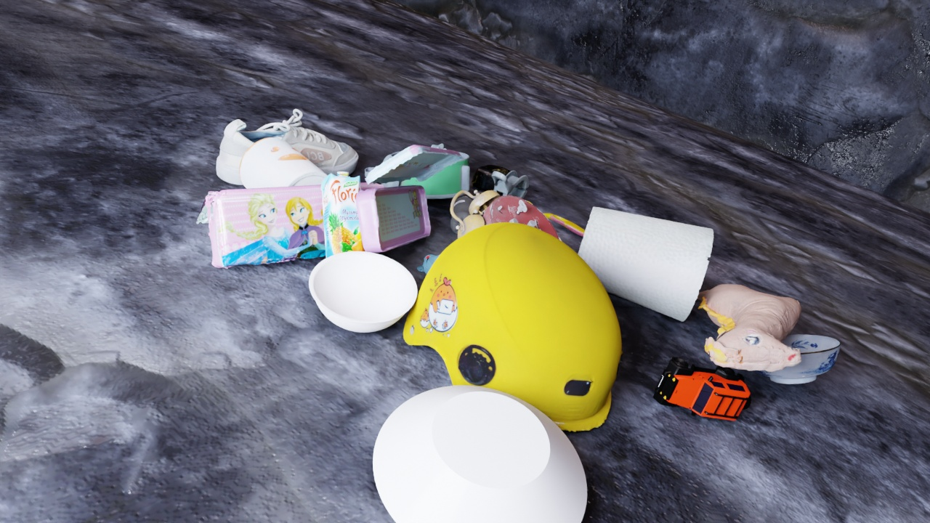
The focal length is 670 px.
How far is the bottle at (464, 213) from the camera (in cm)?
100.6
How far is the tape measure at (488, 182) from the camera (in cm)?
118.4
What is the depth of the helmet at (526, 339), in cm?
68.6
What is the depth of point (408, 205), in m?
0.790
